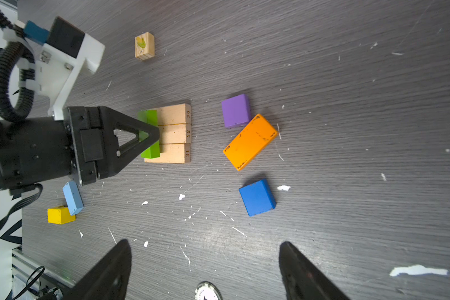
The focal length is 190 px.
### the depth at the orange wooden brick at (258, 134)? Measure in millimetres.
201

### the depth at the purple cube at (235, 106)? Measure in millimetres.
213

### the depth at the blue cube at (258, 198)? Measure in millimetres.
199

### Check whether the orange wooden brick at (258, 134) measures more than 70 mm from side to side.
nope

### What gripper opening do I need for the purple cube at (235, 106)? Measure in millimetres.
31

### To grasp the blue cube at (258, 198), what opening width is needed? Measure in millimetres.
31

